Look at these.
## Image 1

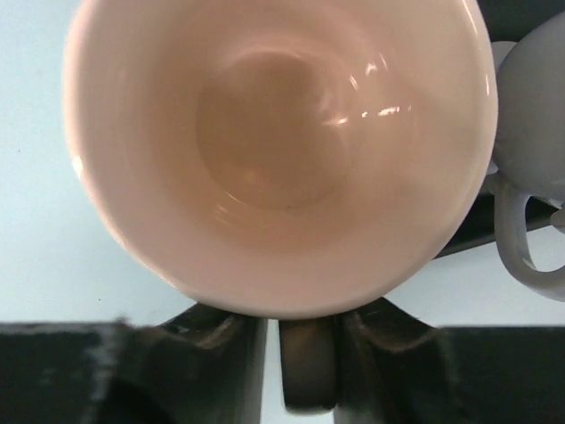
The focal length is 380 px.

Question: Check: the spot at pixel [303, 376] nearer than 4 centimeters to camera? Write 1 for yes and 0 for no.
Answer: 0

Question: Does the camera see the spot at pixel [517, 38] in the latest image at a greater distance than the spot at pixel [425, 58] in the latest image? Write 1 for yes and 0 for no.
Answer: 1

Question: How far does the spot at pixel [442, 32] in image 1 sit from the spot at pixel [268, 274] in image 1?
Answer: 7.6 centimeters

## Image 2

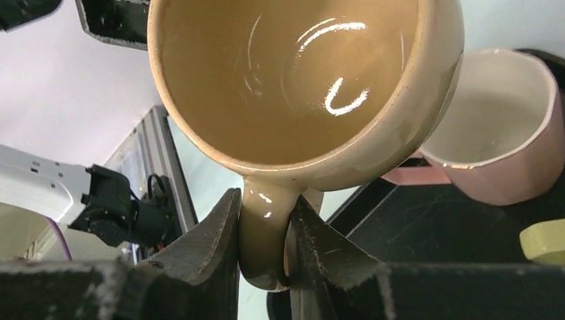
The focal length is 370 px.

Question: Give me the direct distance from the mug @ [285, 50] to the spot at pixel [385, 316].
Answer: 12.8 centimeters

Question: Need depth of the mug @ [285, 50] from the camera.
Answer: 15.3 centimeters

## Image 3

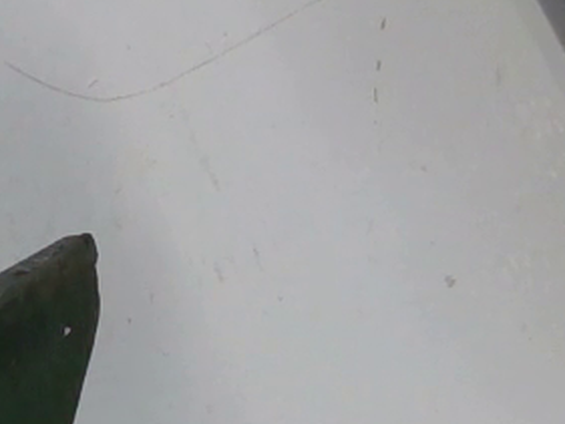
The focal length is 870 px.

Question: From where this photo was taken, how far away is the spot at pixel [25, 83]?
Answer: 30.2 centimeters

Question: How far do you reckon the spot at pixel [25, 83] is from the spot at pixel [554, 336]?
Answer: 20.9 centimeters

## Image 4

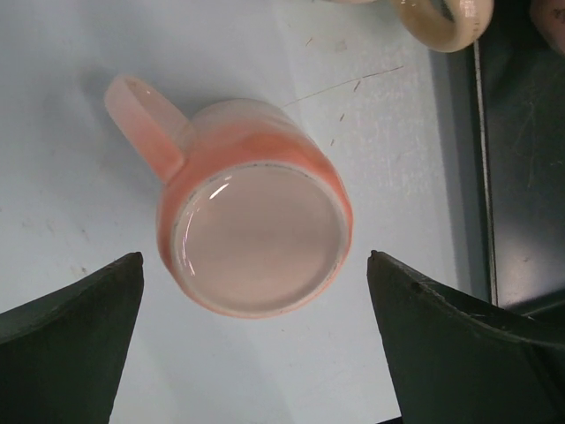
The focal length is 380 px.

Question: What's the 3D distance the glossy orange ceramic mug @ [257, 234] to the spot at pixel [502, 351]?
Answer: 9.5 centimeters

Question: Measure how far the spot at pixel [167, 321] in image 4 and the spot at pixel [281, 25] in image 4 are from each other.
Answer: 20.5 centimeters

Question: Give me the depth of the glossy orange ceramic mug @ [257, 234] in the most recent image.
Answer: 14.9 centimeters

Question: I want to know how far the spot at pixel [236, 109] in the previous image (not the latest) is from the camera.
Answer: 30.8 centimeters

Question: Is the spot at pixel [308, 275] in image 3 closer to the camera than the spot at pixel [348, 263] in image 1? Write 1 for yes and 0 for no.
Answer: 0

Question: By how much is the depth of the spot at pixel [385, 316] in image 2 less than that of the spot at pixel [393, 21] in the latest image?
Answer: 16.7 centimeters

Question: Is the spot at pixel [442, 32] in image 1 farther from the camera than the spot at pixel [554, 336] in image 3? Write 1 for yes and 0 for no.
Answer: 0

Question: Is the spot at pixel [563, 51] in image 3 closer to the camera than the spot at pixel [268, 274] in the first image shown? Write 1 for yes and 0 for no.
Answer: 0

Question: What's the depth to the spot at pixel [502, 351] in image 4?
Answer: 7.0 centimeters

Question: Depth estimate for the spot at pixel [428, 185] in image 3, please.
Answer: 31.3 centimeters

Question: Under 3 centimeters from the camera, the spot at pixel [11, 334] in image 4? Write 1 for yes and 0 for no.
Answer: 0

